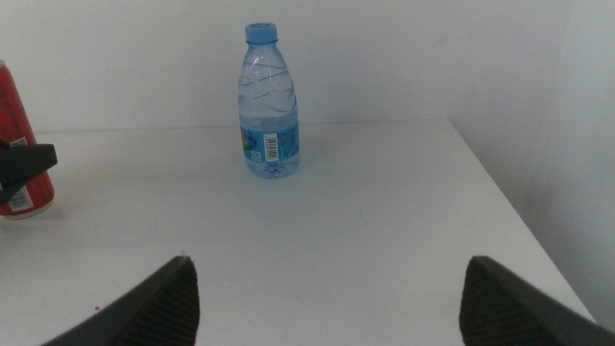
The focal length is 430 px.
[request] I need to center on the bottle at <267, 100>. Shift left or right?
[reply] Left
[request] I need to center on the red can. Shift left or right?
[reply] Left
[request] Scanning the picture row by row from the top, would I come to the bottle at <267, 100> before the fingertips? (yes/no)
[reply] Yes
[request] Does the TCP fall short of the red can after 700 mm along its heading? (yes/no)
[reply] No
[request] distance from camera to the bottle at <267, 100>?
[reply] About 462 mm
